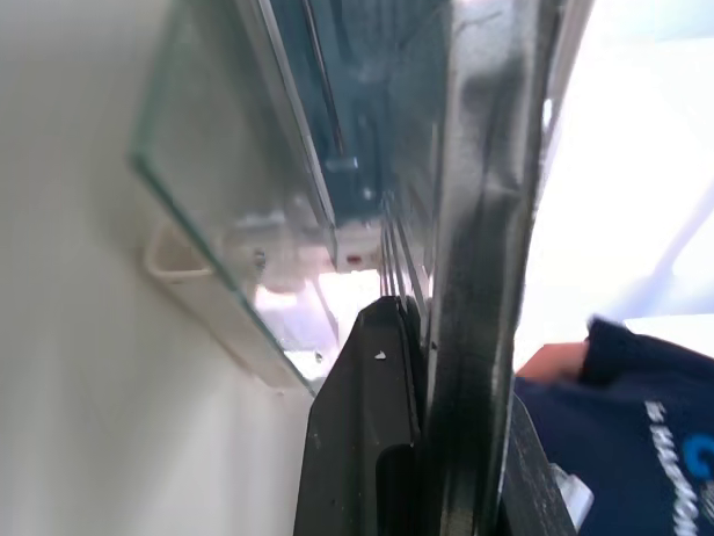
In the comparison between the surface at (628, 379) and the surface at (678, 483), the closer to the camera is the surface at (678, 483).
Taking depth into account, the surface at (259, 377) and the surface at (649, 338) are 30.3 inches apart.
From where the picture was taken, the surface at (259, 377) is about 10.1 inches away.
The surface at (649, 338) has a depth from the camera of 30.7 inches.
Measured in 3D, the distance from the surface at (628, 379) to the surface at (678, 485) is 7.6 inches.
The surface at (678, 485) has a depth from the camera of 23.0 inches.
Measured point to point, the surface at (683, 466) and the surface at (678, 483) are 0.9 inches apart.
